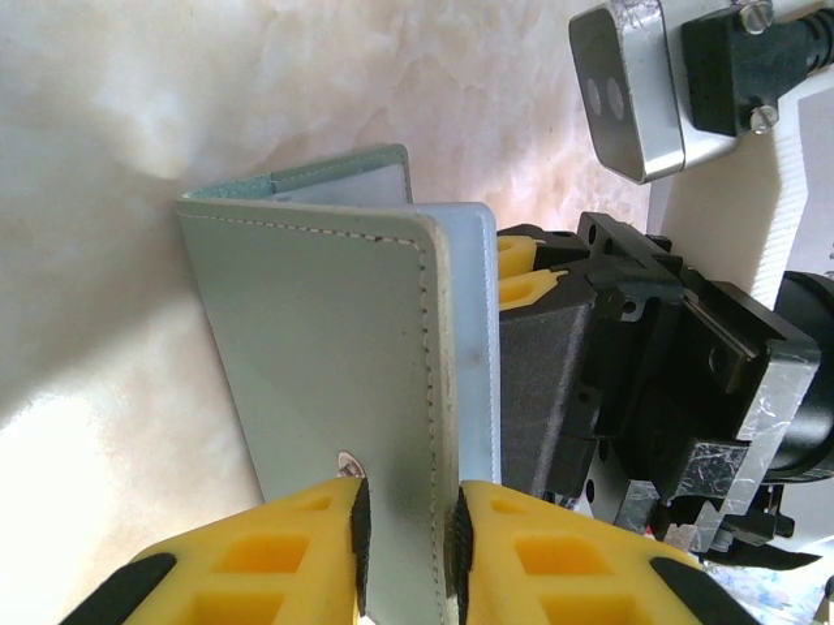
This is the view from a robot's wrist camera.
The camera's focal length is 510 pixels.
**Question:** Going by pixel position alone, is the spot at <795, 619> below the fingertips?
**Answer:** Yes.

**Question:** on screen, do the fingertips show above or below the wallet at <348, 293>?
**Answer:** In the image, the fingertips are below the wallet at <348, 293>.

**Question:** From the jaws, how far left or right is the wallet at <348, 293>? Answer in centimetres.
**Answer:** 1.1 cm to the left or so.

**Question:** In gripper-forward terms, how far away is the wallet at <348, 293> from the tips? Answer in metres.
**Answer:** Approx. 0.008 m.

